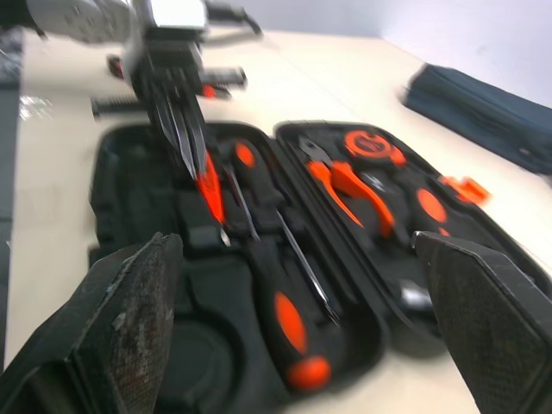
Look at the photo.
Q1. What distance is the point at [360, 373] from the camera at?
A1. 16.4 centimetres

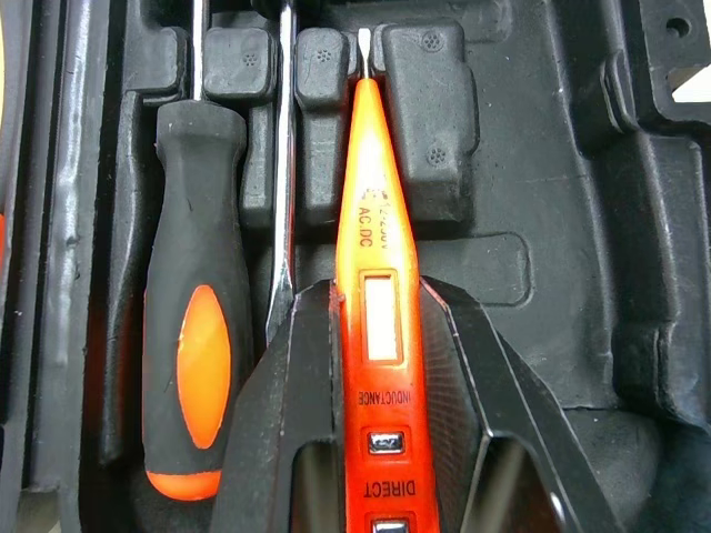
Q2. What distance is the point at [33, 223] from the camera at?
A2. 9.9 centimetres

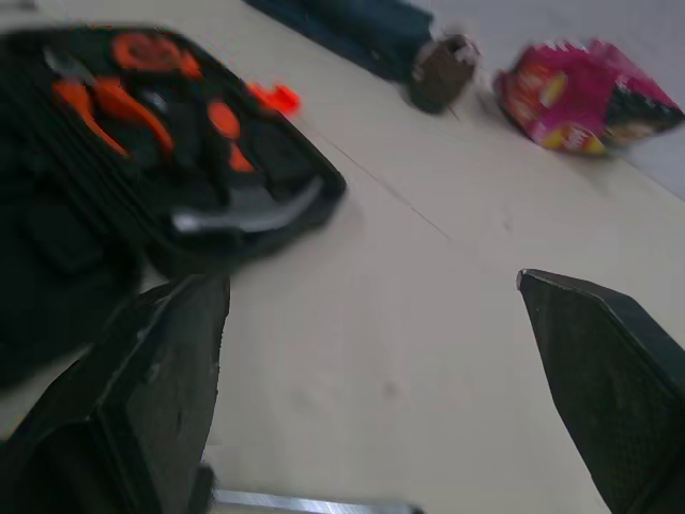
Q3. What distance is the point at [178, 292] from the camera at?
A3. 7.4 centimetres

